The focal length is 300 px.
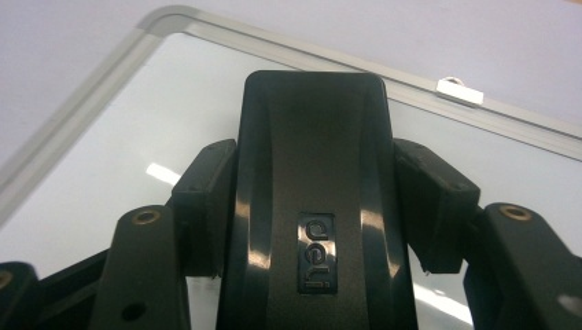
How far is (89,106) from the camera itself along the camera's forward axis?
0.447 ft

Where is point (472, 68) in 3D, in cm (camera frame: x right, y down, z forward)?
(9.9, -5.2, 16.1)

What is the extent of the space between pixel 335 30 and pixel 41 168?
6.32 inches

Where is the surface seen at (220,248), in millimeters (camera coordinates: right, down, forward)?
(-17, 21, 74)

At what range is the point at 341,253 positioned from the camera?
72 millimetres

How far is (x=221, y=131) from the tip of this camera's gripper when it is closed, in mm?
49

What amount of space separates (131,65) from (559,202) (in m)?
0.20

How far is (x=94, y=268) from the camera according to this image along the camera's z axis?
6.4 centimetres

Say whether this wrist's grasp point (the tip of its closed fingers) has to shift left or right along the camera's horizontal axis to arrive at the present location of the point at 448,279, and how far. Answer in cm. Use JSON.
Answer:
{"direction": "right", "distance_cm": 4.4}

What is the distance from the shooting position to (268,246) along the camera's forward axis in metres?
0.07

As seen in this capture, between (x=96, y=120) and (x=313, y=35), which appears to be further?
(x=313, y=35)

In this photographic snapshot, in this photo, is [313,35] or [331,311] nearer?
[331,311]

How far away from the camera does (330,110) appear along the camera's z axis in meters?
0.09

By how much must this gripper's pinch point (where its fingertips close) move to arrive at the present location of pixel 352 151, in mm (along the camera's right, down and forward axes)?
(9, -10, -28)

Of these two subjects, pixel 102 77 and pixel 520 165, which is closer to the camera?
pixel 520 165

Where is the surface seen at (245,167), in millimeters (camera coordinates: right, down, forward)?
(-13, 1, 83)

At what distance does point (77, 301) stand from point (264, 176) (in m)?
0.05

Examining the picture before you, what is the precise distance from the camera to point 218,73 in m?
0.14

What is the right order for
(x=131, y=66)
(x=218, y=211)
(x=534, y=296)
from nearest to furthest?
(x=534, y=296), (x=218, y=211), (x=131, y=66)

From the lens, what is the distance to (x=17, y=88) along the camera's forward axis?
154 millimetres

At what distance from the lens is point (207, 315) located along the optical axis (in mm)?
95

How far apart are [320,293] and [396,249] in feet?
0.07

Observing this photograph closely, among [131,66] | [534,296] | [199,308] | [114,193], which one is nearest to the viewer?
[534,296]

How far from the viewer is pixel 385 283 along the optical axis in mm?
69

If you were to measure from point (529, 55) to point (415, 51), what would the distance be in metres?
0.06

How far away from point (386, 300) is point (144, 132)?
116mm

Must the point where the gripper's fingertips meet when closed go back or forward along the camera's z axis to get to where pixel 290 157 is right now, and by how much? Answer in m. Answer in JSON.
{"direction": "back", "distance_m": 0.029}
